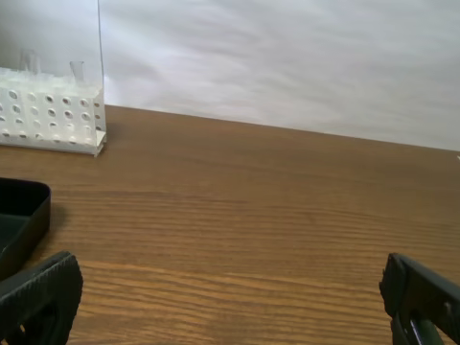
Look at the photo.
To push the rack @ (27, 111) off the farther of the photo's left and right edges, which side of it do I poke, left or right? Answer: left
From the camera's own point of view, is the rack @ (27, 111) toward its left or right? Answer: left
